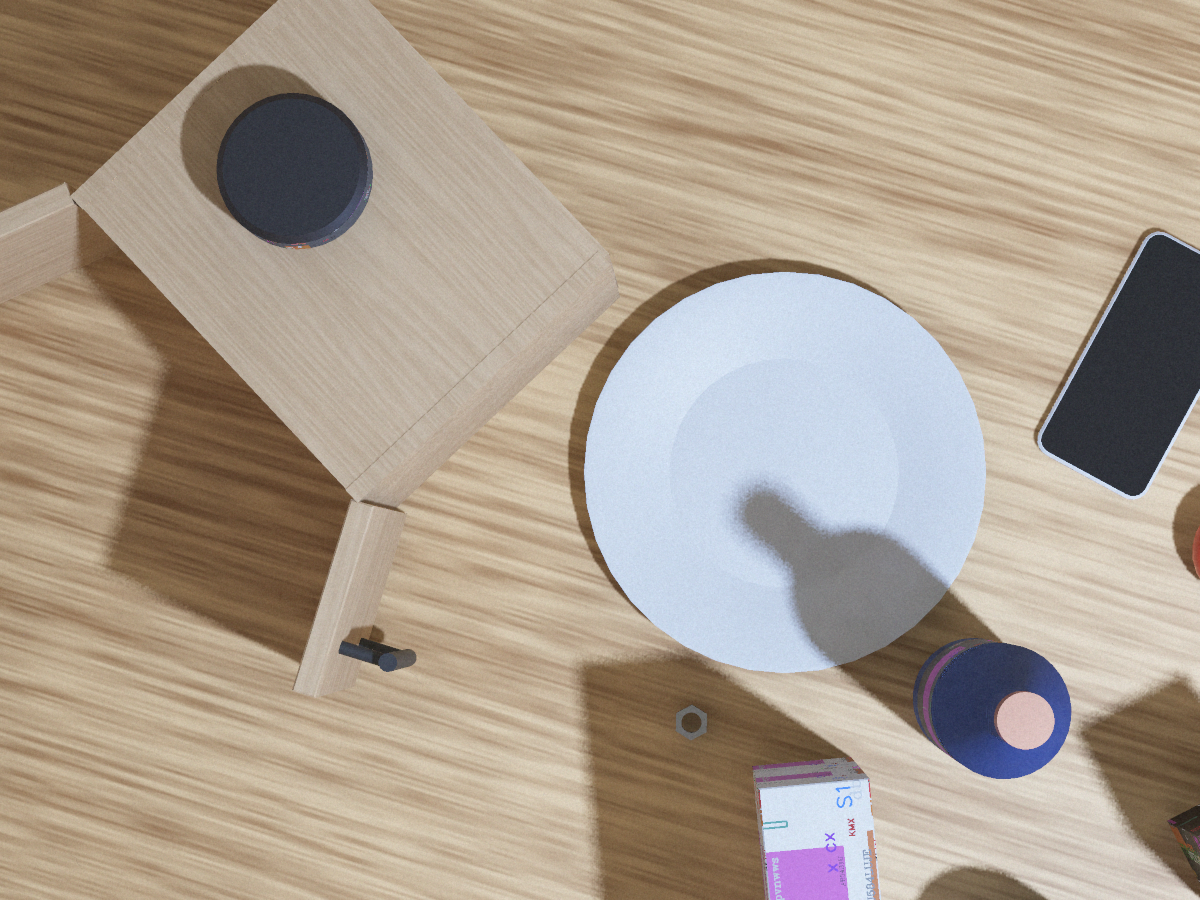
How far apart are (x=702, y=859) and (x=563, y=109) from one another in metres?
0.480

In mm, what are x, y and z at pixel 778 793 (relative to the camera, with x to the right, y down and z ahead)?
(99, 191, 1658)

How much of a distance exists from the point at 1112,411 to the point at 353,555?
19.58 inches

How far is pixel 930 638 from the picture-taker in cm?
186.5

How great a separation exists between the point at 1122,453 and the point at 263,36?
0.591m

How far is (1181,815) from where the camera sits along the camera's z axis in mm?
1845

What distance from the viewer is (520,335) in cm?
168.9

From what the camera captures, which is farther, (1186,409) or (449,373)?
(1186,409)

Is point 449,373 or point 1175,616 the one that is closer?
point 449,373

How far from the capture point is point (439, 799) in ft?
6.139

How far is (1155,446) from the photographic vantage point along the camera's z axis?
6.094 feet

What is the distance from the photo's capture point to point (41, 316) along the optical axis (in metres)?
1.894

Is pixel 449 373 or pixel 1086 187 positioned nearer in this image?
pixel 449 373

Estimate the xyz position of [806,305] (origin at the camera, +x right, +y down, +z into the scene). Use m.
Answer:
(0.129, -0.090, 1.862)

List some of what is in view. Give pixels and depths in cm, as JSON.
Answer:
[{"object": "phone", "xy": [1133, 374], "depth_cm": 186.0}, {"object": "nut", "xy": [683, 730], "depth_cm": 185.8}]

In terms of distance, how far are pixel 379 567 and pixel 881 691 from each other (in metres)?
0.324

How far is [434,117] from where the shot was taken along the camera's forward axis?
1697 mm

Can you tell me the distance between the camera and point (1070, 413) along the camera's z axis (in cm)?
186.0
